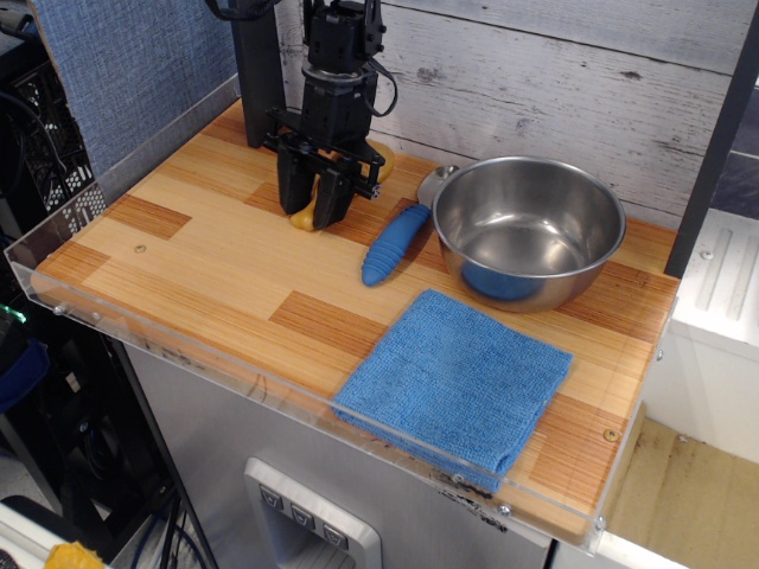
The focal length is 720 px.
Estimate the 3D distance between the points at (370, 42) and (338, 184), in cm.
9.4
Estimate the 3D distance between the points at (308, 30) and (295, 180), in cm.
10.6
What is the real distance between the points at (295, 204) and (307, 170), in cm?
2.7
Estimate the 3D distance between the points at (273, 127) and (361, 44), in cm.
9.7
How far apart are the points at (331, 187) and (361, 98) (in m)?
0.063
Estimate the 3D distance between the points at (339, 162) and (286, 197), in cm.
5.5
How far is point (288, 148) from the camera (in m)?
0.503
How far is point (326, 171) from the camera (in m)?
0.488
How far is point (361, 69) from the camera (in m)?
0.487
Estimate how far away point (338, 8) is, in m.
0.468
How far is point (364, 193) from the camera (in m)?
0.487
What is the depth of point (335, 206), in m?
0.498
